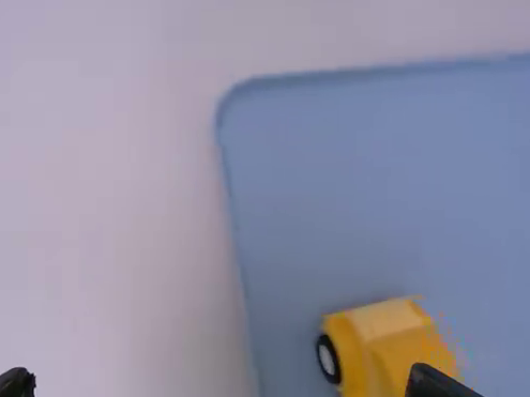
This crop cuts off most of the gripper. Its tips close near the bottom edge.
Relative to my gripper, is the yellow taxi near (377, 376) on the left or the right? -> right
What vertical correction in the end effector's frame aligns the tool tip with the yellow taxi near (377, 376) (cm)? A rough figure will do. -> down by 8
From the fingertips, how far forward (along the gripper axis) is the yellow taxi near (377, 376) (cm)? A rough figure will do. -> 9
